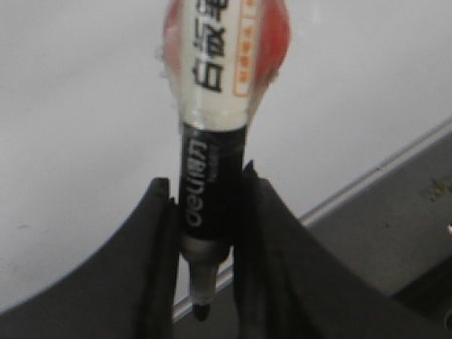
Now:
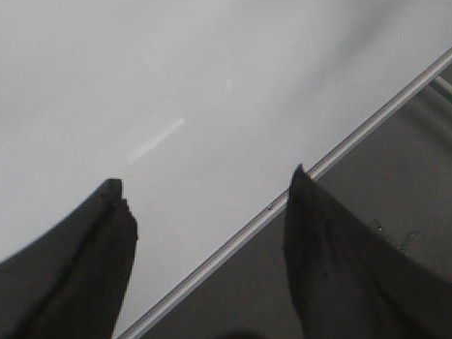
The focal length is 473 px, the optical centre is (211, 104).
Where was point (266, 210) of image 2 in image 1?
[378, 172]
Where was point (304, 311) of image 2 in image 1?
on the gripper
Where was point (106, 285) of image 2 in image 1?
on the gripper
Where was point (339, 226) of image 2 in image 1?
on the gripper
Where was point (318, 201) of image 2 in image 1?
on the gripper
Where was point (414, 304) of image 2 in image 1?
on the gripper
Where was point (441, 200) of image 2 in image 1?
out of view
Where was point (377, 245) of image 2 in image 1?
on the gripper
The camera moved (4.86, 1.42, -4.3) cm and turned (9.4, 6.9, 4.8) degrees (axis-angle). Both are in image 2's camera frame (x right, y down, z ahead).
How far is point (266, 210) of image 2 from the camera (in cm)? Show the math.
Match in image 1: (378, 172)
Lens distortion: small
With the camera's turn undone = (378, 172) rotated by (-9.4, -6.9, -4.8) degrees = (329, 238)
Parallax in x = 329 - 266 = 63 px
Pixels from centre = 329 - 211 = 118 px
Depth = (focal length * move right - pixels from centre * move ahead) / parallax = (473 * 4.86 - 118 * (-4.3)) / 63 = (2298.78 - (-507.4)) / 63 = 2806.18 / 63 = 44.5 cm
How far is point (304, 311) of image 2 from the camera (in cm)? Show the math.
Match in image 1: it moves with the camera, so can't triangulate
Estimated depth ~ 10.2 cm
